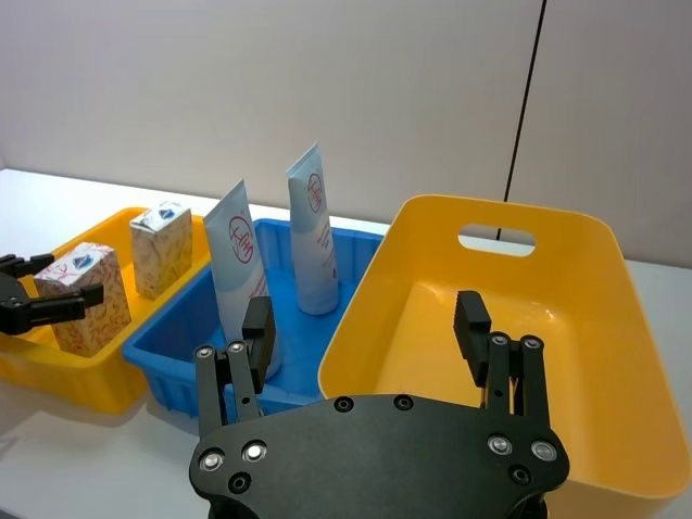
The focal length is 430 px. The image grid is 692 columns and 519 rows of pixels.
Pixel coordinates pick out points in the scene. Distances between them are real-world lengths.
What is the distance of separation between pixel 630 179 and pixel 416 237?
25.4 centimetres

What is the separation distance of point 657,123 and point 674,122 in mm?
14

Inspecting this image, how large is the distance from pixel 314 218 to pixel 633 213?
38.0cm

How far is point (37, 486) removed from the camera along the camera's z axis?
1.022 feet

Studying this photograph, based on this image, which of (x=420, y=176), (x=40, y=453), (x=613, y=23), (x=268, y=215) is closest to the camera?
(x=40, y=453)

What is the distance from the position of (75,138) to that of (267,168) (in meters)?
0.36

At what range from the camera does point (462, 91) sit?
485 millimetres

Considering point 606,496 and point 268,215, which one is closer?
point 606,496

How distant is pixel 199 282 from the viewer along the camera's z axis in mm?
403

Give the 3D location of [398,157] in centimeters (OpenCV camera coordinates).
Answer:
(6.9, -13.4, 56.2)

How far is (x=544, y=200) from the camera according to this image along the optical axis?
20.59 inches

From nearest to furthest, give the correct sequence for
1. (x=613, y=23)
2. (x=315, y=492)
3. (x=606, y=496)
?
(x=315, y=492) → (x=606, y=496) → (x=613, y=23)

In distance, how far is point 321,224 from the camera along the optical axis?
15.96 inches

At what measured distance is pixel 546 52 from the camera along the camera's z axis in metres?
0.43

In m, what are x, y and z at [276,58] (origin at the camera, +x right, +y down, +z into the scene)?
(-0.088, -0.255, 0.537)

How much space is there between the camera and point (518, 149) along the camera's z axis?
500mm

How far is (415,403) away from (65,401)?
14.75 inches

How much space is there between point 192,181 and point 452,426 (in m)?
0.67

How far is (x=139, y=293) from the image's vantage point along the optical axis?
476mm

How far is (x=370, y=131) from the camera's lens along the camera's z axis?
55.4 cm

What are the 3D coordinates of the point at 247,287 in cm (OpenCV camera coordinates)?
(-7.6, 2.1, 32.9)

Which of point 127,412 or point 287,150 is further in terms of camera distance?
point 287,150
